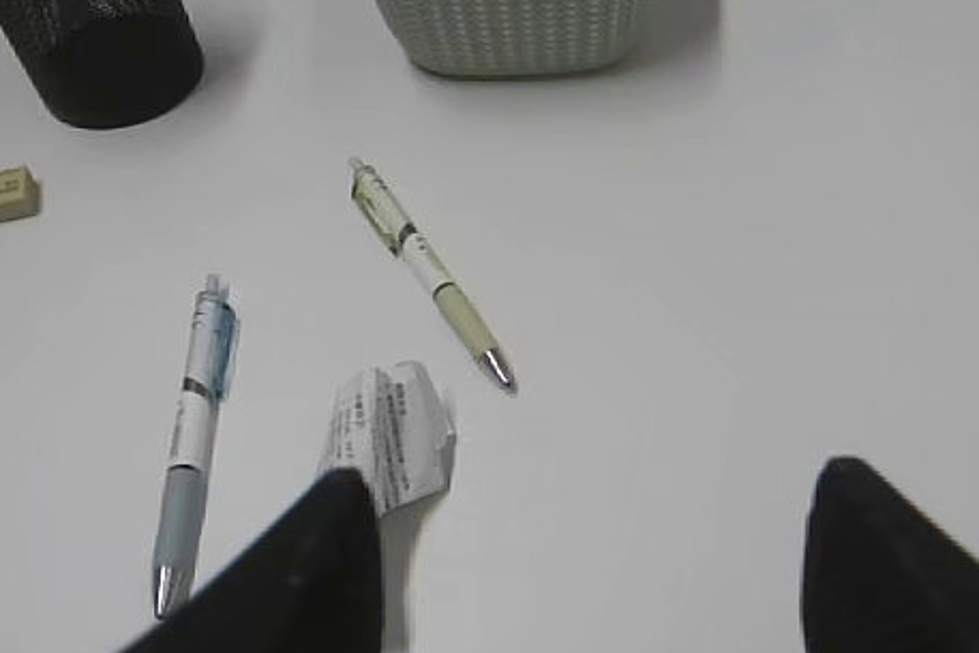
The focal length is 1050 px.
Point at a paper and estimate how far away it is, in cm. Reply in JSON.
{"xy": [390, 433], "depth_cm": 36.0}
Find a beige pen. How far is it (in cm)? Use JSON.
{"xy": [371, 193], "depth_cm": 45.9}
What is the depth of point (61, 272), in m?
0.445
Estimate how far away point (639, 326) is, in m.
0.421
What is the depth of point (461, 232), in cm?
45.4
